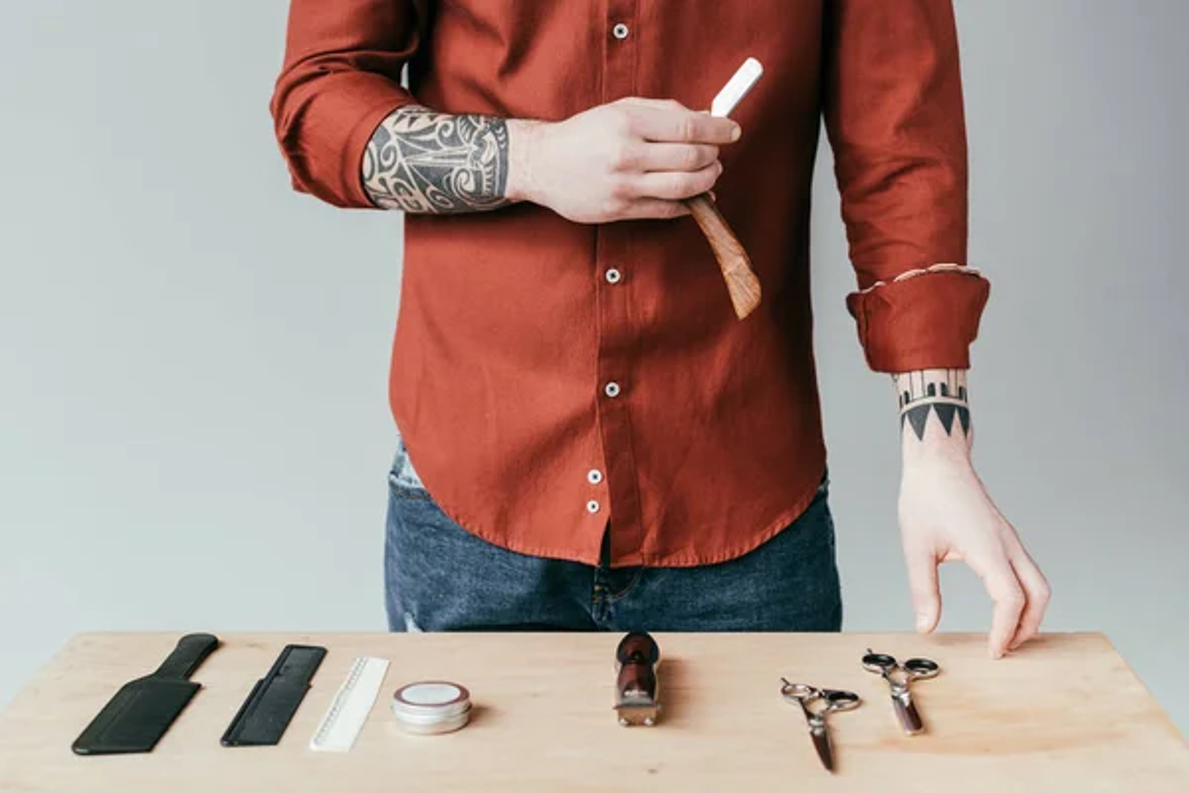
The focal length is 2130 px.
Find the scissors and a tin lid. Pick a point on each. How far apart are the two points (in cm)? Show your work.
Scissors: at (819, 712), depth ≈ 158.1 cm
Tin lid: at (431, 702), depth ≈ 156.1 cm
Offset in the image plane ≈ 28.6 cm
Depth offset = 158.1 - 156.1 = 2.0 cm
Distance = sqrt(offset in the image plane^2 + depth offset^2) = sqrt(28.6^2 + 2.0^2) = 28.7 cm
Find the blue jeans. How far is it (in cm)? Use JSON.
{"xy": [603, 591], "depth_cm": 185.8}
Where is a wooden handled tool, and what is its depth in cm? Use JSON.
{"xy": [716, 219], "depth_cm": 169.0}
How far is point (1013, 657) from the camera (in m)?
1.706
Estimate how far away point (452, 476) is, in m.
1.883
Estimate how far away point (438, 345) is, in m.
1.904
